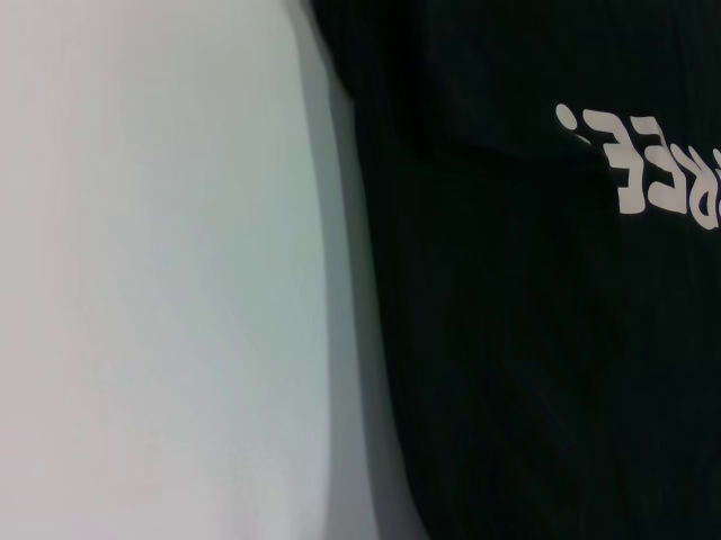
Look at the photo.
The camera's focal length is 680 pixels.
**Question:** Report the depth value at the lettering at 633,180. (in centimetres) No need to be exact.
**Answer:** I'd estimate 33 centimetres.

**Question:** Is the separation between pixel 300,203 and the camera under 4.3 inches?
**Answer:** No.

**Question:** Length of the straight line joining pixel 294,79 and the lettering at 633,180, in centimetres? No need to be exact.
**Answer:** The distance is about 19 centimetres.

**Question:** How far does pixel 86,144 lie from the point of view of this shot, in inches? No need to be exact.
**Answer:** I'd estimate 7 inches.

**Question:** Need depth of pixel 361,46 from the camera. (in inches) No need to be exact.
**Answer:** 9 inches or so.

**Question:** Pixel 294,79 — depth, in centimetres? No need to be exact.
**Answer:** Somewhere near 22 centimetres.

